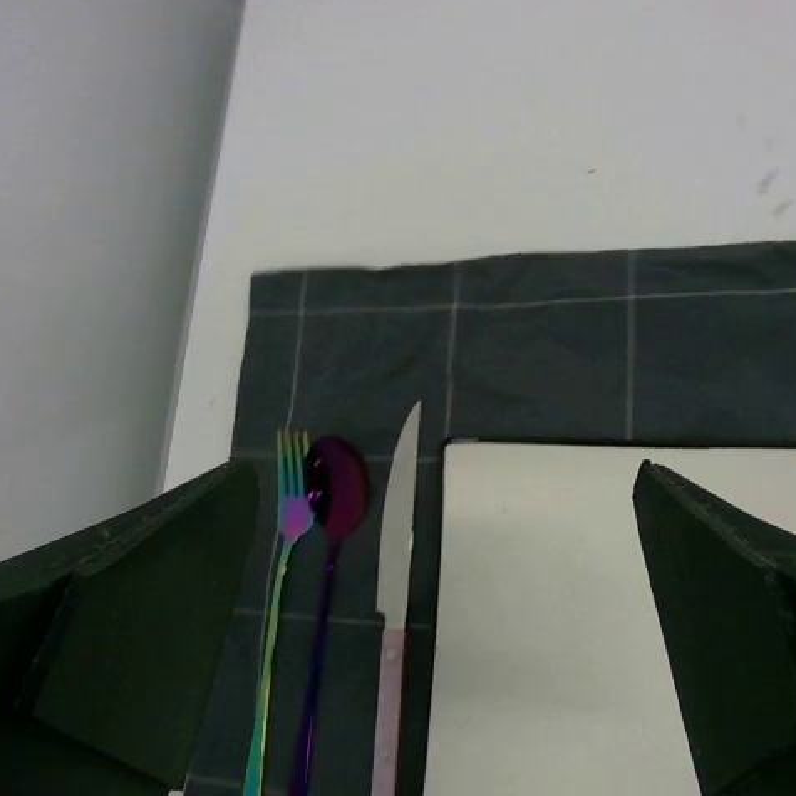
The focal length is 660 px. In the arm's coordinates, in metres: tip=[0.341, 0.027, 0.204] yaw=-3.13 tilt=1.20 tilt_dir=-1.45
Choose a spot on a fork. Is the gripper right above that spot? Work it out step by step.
Fork: pixel (294, 511)
Where the gripper would land: (563, 545)
Offset right in the image ~ -0.152 m
Offset up in the image ~ 0.024 m
Image right, in the arm's axes = (cos(yaw), sin(yaw)) = (cos(-3.13), sin(-3.13)) = (-1.000, -0.012)
Image up, in the arm's axes = (-sin(yaw), cos(yaw)) = (0.012, -1.000)
Move = offset right * image right + offset up * image up = -0.152 * (-1.000, -0.012) + 0.024 * (0.012, -1.000) = (0.152, -0.022) m
New position = tip + move = (0.341, 0.027) + (0.152, -0.022) = (0.493, 0.005) m
Length of the move = sqrt(0.152**2 + (-0.022)**2) = 0.154 m
Lined up (within 0.02 m)? 0.154 >= 0.02, so no
